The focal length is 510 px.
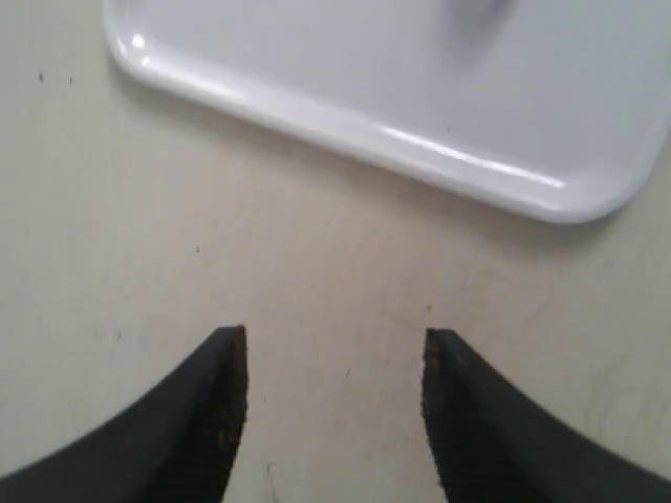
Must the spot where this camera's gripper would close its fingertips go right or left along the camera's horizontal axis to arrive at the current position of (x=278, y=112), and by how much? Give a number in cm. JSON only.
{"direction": "left", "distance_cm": 2.8}

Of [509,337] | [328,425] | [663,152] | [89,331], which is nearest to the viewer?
[663,152]

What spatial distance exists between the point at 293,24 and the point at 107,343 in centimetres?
20.8

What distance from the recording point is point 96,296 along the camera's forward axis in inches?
11.89

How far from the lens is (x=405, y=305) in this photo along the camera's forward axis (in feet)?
0.818

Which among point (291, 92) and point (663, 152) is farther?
point (291, 92)

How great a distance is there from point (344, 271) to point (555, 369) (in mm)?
105

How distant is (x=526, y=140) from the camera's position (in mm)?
222

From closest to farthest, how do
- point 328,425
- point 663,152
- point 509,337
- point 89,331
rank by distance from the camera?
1. point 663,152
2. point 509,337
3. point 328,425
4. point 89,331

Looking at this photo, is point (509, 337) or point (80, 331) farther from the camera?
point (80, 331)

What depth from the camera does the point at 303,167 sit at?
25.3 centimetres

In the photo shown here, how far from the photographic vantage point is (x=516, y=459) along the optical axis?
6.9 cm

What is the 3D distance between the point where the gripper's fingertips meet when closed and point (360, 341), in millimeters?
142

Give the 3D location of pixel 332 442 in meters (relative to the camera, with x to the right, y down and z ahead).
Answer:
(0.000, 0.113, 0.272)

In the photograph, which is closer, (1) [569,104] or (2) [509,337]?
(1) [569,104]

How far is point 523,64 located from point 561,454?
18.4 cm

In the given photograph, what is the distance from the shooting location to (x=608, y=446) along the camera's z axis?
23.3 centimetres

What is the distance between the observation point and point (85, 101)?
0.932 feet

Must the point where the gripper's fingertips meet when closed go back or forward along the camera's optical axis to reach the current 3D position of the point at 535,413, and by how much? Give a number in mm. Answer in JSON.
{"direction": "back", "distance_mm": 37}

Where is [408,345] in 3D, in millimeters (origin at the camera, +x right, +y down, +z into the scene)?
(36, 57, 252)

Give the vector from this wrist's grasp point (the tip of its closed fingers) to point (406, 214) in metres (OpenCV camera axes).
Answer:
(0.033, -0.038, 0.123)

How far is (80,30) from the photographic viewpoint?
0.278 m

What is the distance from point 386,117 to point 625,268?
12.1 centimetres

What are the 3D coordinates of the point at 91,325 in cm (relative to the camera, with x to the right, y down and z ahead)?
(-14.2, 5.7, 30.6)

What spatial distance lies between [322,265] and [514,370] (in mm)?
102

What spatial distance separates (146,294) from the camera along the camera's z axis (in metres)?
0.292

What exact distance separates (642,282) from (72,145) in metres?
0.292
